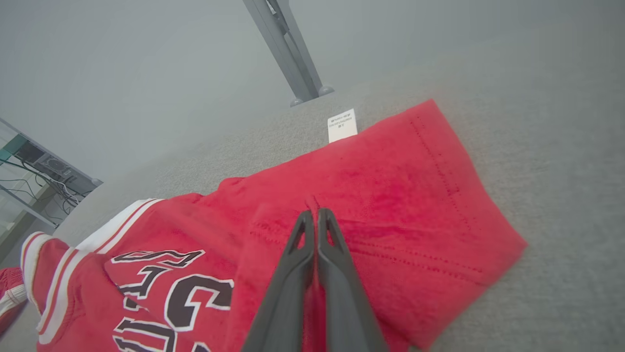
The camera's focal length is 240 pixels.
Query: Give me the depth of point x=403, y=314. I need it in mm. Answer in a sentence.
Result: From the viewpoint of this photo, point x=403, y=314 is 97 millimeters away.
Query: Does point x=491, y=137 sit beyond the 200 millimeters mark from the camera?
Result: no
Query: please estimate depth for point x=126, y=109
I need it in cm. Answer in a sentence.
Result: The estimated depth of point x=126, y=109 from the camera is 68.4 centimeters.
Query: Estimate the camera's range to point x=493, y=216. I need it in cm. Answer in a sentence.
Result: Point x=493, y=216 is at a depth of 11.8 centimeters.
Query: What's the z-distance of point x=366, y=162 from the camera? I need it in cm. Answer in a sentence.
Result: Measured from the camera, point x=366, y=162 is 16.4 centimeters away.
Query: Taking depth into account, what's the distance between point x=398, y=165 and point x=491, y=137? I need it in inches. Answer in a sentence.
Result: In the real scene, point x=398, y=165 and point x=491, y=137 are separated by 2.5 inches, point to point.
